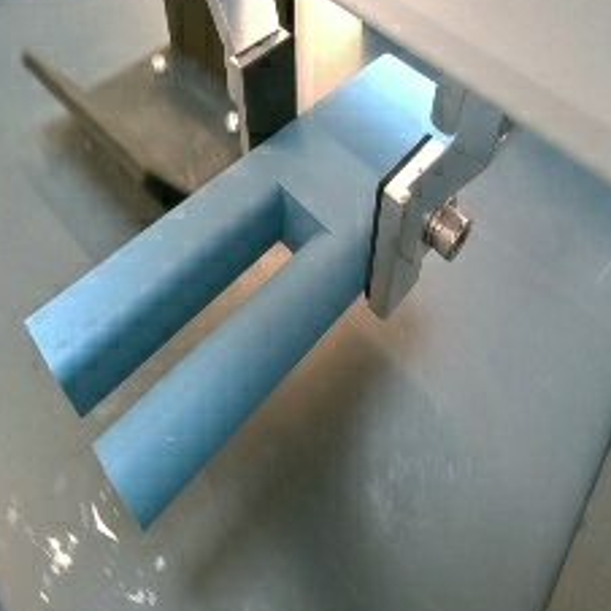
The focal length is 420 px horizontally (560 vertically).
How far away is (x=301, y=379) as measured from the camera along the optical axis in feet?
0.617

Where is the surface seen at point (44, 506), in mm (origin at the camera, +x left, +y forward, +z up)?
(99, 158, -57)

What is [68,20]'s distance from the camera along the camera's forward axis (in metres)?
0.340

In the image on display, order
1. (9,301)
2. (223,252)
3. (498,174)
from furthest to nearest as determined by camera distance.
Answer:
(498,174), (9,301), (223,252)

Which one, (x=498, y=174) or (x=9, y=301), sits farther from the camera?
(x=498, y=174)

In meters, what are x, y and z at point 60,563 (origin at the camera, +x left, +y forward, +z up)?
(0.087, 0.149, -0.069)

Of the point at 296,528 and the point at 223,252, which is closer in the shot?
the point at 223,252

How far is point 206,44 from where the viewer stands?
0.282m

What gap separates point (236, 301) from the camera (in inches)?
8.20

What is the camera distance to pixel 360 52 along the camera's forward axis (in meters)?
0.326

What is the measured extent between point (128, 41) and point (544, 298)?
0.321 m

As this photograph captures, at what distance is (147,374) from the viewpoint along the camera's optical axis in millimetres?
188

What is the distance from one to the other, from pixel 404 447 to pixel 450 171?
0.095 meters

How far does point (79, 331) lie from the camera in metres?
0.111

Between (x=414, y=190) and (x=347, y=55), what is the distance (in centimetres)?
24.8

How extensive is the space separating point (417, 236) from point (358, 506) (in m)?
0.085

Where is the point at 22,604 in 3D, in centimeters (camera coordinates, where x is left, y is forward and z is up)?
(9.7, 14.3, -7.7)

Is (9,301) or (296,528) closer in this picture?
(296,528)

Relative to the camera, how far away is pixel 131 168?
0.199m

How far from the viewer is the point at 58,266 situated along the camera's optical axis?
21.5 centimetres

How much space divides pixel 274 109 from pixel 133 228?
113 millimetres

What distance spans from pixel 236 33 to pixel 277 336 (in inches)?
3.13

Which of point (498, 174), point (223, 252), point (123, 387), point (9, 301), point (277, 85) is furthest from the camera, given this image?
point (498, 174)
